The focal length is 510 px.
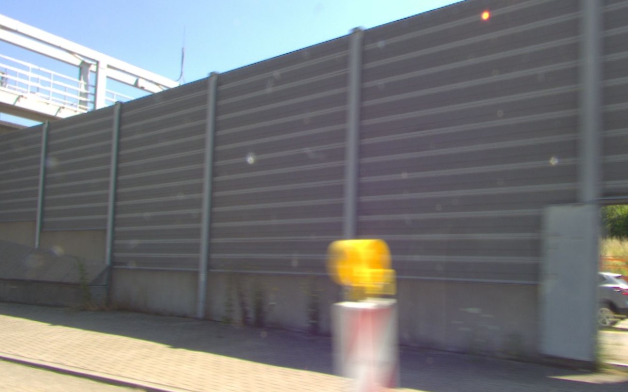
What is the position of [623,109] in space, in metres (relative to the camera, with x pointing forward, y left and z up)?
(6.40, -4.07, 1.11)

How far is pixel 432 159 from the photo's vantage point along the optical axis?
26.8 ft

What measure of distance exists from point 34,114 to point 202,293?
12.2 meters

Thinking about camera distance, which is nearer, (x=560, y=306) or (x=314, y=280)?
(x=560, y=306)

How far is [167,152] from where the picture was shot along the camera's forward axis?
1299cm

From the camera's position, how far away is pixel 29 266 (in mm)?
15815

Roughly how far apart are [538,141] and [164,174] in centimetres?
906

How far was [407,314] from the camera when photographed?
7968mm

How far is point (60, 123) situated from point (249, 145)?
8678 mm

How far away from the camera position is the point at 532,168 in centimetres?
709

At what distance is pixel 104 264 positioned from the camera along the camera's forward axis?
14.2m

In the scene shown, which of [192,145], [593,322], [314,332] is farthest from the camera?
[192,145]

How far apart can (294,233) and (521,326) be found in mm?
4649

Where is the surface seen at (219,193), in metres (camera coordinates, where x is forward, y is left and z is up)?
(11.54, 2.05, 0.02)

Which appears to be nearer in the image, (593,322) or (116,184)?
(593,322)

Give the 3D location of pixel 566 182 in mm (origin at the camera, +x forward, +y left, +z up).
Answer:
(6761, -3504, 193)

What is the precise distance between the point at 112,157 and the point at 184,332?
6.81m

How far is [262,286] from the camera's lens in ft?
33.5

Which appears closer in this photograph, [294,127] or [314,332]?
[314,332]

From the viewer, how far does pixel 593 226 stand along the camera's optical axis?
20.6 ft

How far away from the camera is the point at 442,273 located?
777 centimetres

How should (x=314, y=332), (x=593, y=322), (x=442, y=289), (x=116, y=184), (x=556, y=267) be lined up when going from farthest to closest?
1. (x=116, y=184)
2. (x=314, y=332)
3. (x=442, y=289)
4. (x=556, y=267)
5. (x=593, y=322)

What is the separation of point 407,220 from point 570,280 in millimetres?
2769
